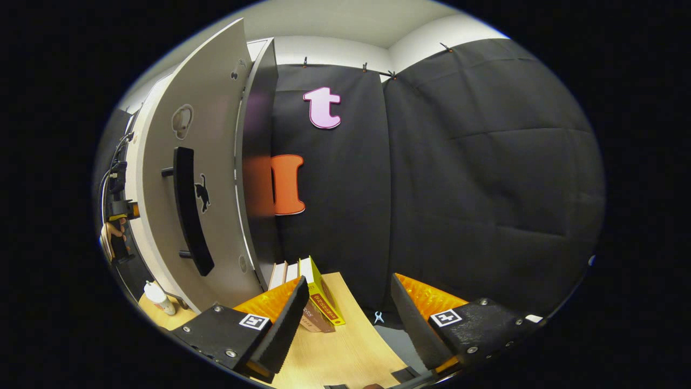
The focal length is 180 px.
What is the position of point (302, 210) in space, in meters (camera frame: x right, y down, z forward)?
(-0.107, 0.032, 0.403)

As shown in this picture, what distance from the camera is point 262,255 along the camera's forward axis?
19.0 centimetres

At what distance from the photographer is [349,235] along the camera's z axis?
0.446 meters

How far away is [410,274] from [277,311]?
46.0 cm

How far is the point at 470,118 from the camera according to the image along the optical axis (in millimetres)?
252

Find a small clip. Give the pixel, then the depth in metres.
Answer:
(379, 316), 0.499 metres

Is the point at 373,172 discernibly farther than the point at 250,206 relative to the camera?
Yes

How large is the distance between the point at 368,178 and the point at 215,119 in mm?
388

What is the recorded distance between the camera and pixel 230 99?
115 millimetres

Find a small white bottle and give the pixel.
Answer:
(156, 297)

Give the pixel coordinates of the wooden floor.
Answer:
(345, 356)

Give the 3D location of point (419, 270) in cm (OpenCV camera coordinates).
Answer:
(20.2, 22.4, 41.1)

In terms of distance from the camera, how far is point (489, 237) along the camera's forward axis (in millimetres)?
246

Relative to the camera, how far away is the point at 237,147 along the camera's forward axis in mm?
146

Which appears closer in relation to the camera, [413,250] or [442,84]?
[442,84]

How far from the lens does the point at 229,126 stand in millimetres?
126

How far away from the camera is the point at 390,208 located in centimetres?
48.2

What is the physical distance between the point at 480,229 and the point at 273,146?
0.495 m

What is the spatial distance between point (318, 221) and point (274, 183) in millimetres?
149

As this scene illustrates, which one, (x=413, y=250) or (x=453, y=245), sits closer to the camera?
(x=453, y=245)
